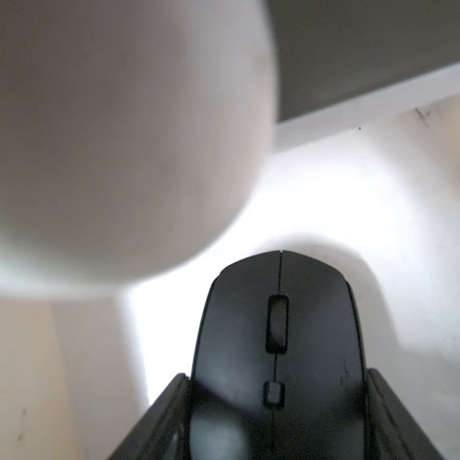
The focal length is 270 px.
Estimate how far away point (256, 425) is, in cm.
7.5
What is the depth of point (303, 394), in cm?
7.8
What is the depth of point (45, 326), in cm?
10.8
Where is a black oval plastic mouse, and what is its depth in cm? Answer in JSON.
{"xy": [278, 406], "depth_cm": 7.7}
